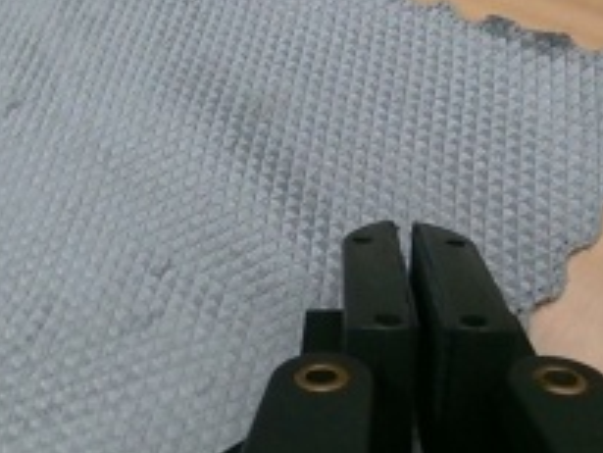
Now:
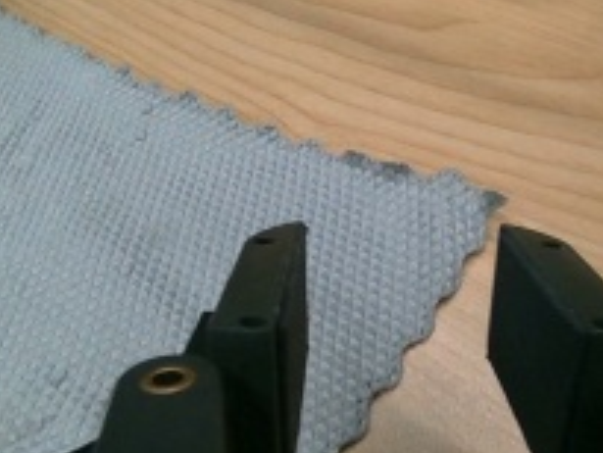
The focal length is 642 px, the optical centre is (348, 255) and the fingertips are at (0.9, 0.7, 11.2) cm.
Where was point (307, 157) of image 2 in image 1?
[437, 22]
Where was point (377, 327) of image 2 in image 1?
[534, 229]
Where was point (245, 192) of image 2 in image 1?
[365, 61]
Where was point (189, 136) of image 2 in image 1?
out of view
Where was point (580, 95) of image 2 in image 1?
out of view
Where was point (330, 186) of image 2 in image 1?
[468, 59]
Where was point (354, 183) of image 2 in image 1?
[496, 57]
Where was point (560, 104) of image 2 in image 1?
out of view
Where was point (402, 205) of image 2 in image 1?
[559, 86]
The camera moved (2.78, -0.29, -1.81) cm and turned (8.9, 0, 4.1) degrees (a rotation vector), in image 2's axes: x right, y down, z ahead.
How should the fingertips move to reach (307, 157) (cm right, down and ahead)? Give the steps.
Same point in image 1: (437, 22)
Lens distortion: small
Corrected for the turn = (437, 22) rotated by (-8.9, 0, -4.1) degrees = (420, 124)
Shift in x = 420 − 307 = 113 px
Pixels from centre = 420 − 348 = 72 px
Depth = (focal length × move right − pixels from centre × move ahead) ÷ shift = (642 × 2.78 − 72 × (-1.81)) ÷ 113 = (1784.76 − (-130.32)) ÷ 113 = 1915.08 ÷ 113 = 16.9 cm
Right of the camera = (x − centre x) × depth ÷ focal length = (307 − 348) × 16.9 ÷ 642 = -1.1 cm
Down from the camera = (y − centre y) × depth ÷ focal length = (157 − 255) × 16.9 ÷ 642 = -2.6 cm
Offset = (right, down, depth) − fingertips = (-1.1, -2.6, 16.9) − (0.9, 0.7, 11.2) = (-2.0, -3.3, 5.7) cm
If I closed now, would that point be between the fingertips? no
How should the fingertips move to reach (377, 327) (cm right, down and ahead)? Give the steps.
Same point in image 1: (534, 229)
Lens distortion: small
Corrected for the turn = (534, 229) rotated by (-8.9, 0, -4.1) degrees = (536, 316)
Shift in x = 536 − 377 = 159 px
Pixels from centre = 536 − 348 = 188 px
Depth = (focal length × move right − pixels from centre × move ahead) ÷ shift = (642 × 2.78 − 188 × (-1.81)) ÷ 159 = (1784.76 − (-340.28)) ÷ 159 = 2125.04 ÷ 159 = 13.4 cm
Right of the camera = (x − centre x) × depth ÷ focal length = (377 − 348) × 13.4 ÷ 642 = 0.6 cm
Down from the camera = (y − centre y) × depth ÷ focal length = (327 − 255) × 13.4 ÷ 642 = 1.5 cm
Offset = (right, down, depth) − fingertips = (0.6, 1.5, 13.4) − (0.9, 0.7, 11.2) = (-0.3, 0.8, 2.2) cm
If I closed now, would that point be between the fingertips? no
